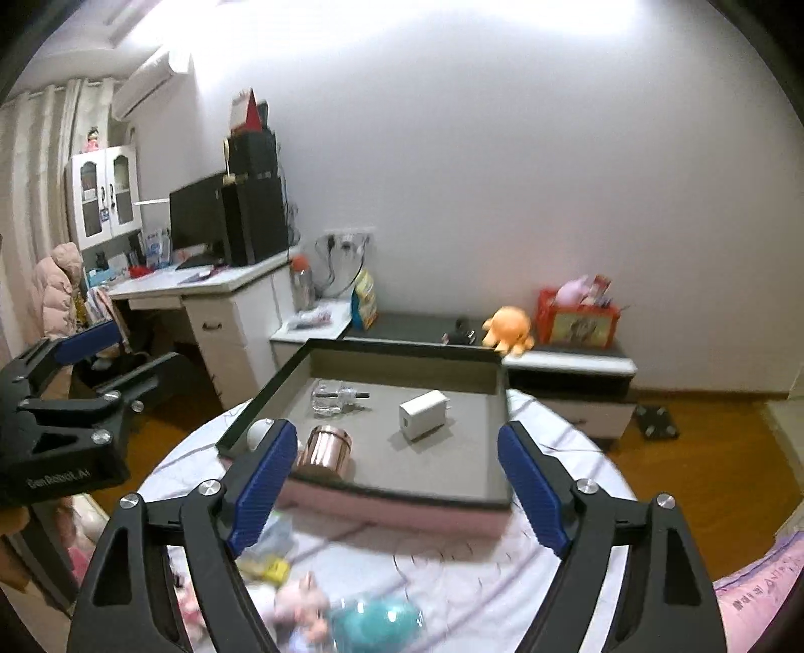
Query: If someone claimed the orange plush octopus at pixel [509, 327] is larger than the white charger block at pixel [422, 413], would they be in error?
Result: no
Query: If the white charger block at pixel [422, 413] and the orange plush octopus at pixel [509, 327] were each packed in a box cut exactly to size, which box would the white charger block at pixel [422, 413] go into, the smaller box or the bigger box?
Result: the smaller box
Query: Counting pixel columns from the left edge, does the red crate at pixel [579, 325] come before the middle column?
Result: no
